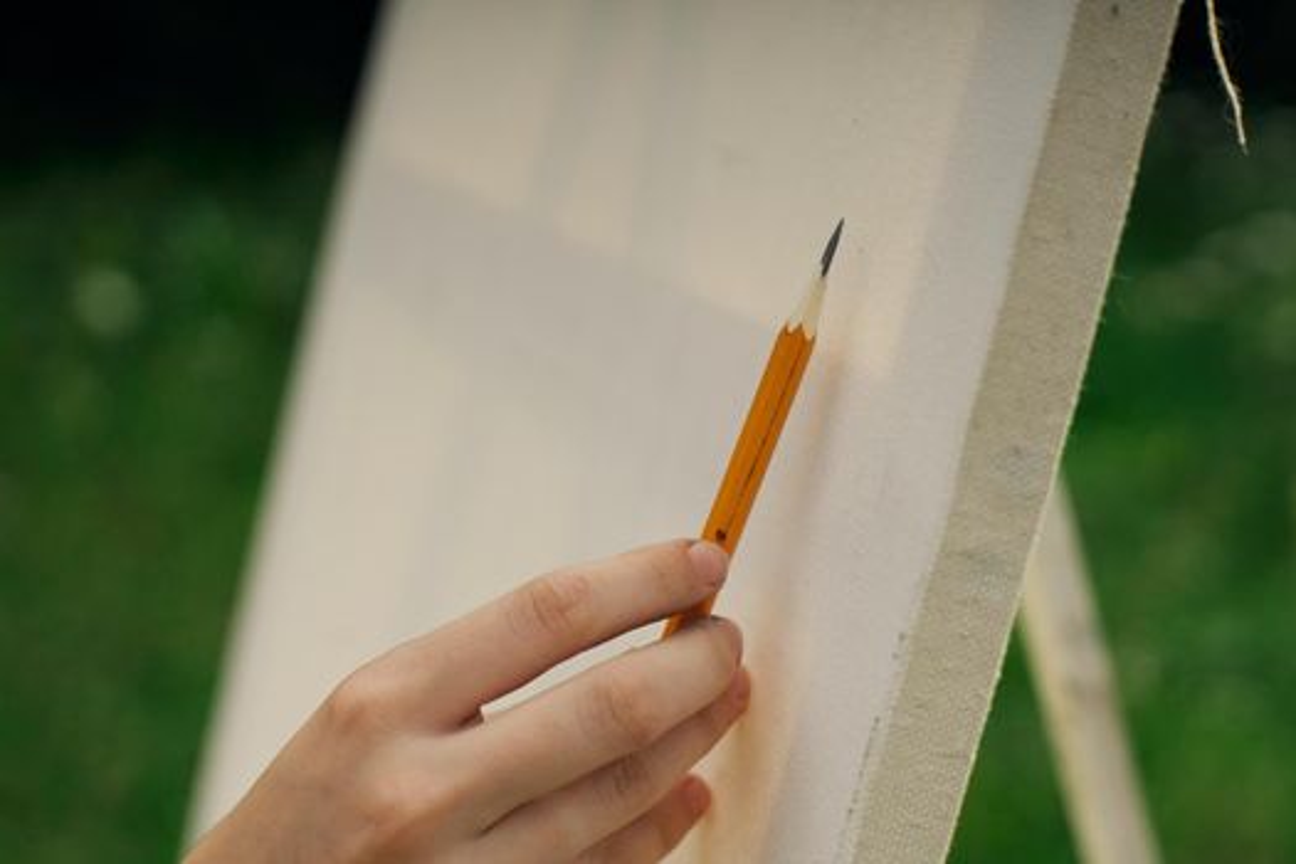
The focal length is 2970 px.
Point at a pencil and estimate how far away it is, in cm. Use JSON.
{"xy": [761, 423], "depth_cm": 61.4}
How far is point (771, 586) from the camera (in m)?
0.648
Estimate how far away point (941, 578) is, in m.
0.580
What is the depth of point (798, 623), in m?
0.630
